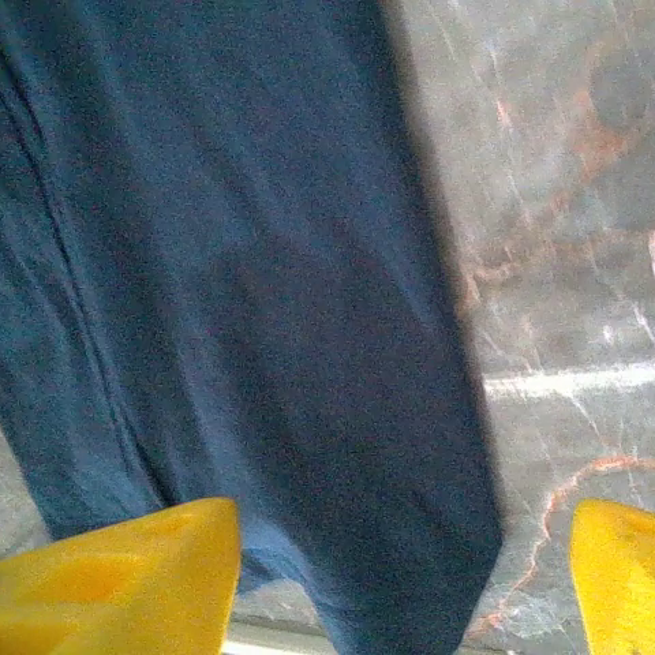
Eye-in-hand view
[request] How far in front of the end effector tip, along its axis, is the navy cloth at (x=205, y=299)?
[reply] 4.0 inches
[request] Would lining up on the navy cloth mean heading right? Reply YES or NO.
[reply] NO
